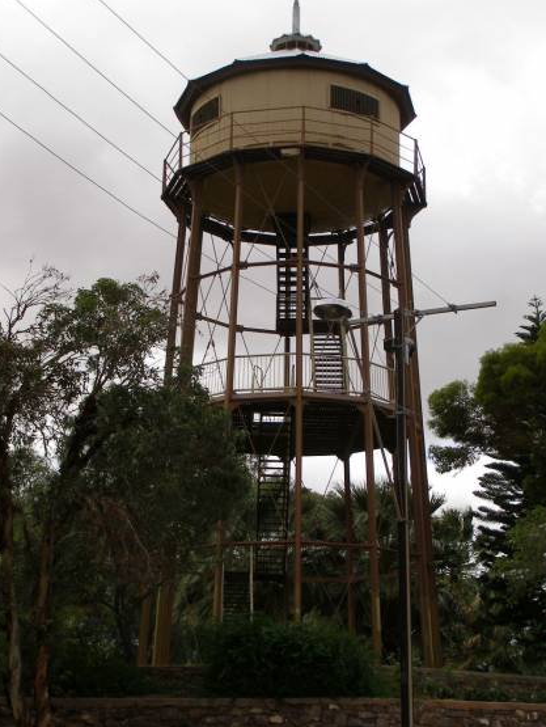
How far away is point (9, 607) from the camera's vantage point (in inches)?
535

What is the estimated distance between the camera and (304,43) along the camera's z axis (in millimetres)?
25794

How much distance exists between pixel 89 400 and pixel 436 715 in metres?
8.09

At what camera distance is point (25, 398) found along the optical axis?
14169 mm

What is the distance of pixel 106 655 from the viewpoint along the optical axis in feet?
59.6

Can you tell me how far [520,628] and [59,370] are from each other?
18.4 m

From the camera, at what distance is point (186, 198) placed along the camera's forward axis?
25.0m

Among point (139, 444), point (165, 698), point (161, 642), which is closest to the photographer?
point (139, 444)

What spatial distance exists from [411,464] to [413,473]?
1.02 ft

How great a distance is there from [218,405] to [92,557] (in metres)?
6.23

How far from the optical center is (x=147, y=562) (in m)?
14.0

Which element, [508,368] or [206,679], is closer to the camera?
[206,679]

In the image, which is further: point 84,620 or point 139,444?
point 84,620

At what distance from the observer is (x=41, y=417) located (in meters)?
14.6

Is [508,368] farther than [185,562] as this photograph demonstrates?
Yes

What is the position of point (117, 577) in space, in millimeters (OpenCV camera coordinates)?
(-2283, 3127, 14767)

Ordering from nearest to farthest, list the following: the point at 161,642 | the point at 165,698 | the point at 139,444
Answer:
the point at 139,444, the point at 165,698, the point at 161,642

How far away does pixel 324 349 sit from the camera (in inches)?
882

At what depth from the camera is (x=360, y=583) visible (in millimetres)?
27132

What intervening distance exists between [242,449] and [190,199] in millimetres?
6353

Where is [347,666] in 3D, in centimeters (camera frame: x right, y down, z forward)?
(128, 517, 1725)

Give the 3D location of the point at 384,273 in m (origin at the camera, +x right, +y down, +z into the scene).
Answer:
(2.73, -2.21, 24.76)

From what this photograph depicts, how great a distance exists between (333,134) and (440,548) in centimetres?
1374
